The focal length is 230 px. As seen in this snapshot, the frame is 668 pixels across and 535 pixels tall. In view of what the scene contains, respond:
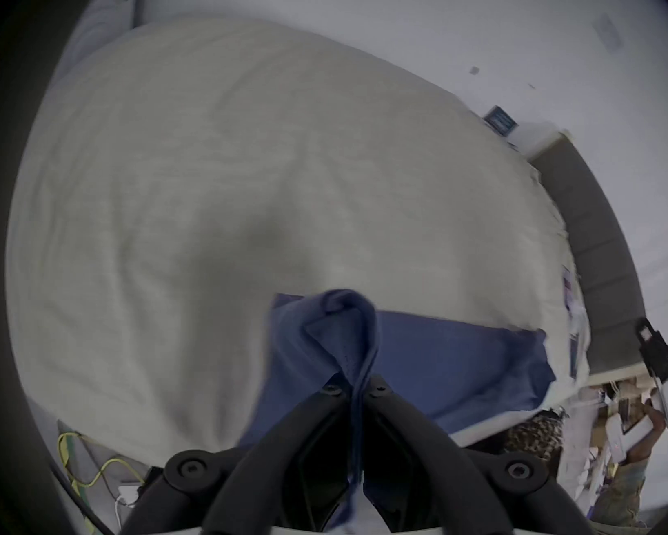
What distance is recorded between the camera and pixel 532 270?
1.509ft

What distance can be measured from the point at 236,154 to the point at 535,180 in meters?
1.168

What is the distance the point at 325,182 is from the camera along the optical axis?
11.81 inches

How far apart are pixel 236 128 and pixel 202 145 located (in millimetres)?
57

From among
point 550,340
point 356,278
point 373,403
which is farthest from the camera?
point 550,340

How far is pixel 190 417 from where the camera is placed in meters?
0.160

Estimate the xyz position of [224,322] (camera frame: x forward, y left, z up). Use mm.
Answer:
(204, 106, -51)

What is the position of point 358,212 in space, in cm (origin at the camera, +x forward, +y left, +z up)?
(30.2, -3.1, 7.3)

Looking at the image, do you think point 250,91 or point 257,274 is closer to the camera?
point 257,274

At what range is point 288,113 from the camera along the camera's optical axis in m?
0.323

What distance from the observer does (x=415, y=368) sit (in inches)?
9.92

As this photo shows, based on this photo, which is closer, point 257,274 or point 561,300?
point 257,274

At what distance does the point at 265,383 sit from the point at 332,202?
22.5 cm

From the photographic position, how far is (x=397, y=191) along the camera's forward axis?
0.345 meters

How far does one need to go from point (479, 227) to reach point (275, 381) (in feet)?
1.493

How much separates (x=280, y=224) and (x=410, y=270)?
7.06 inches

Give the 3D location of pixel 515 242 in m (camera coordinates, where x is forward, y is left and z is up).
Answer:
(0.459, -0.452, 0.066)

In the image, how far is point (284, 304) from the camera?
9.04 inches

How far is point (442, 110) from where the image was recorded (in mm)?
595

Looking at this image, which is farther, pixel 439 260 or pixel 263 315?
pixel 439 260

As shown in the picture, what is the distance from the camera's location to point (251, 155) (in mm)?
275

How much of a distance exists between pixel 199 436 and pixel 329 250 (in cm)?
24.3

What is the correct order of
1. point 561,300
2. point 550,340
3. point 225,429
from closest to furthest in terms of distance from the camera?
point 225,429
point 550,340
point 561,300
